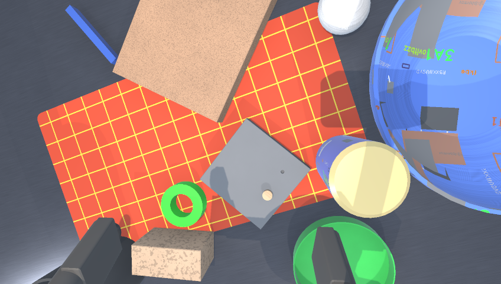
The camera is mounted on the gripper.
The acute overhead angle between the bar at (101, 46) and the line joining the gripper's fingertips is 46 deg.
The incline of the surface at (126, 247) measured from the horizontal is 87 deg.
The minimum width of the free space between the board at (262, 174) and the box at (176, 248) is 5.3 centimetres.
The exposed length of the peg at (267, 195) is 0.6 centimetres.
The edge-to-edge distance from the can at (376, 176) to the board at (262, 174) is 0.8 centimetres.
